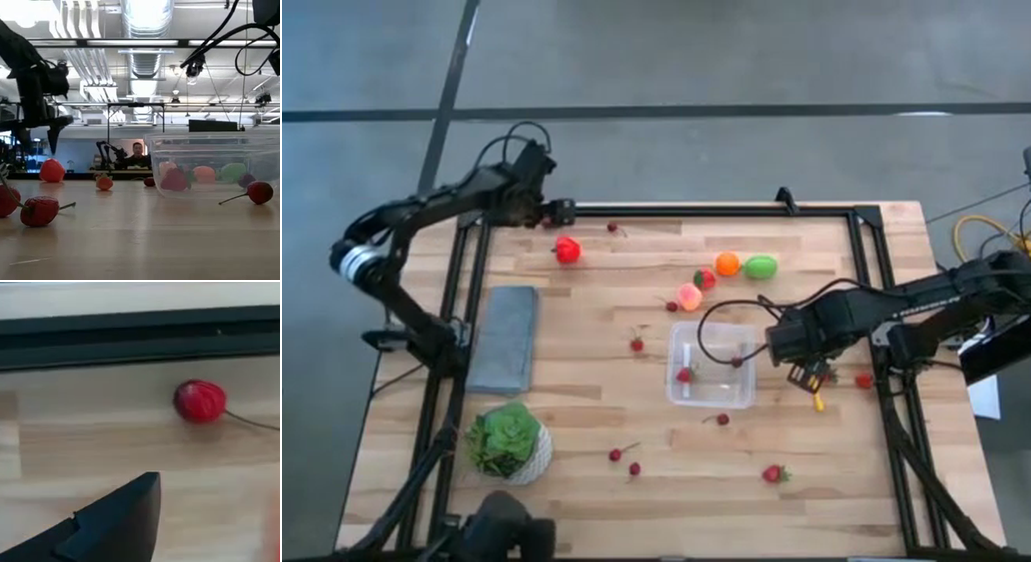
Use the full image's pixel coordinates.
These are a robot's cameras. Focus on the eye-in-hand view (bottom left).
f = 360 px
For this image, determine the depth of the black frame rail at column 230, row 327. Round it.
Answer: about 16cm
How far does the black frame rail at column 230, row 327 sit from the point at column 178, row 475? Round it.
Answer: about 7cm
Is it more than 30cm from the camera to the point at column 8, row 462? (yes/no)
Answer: no
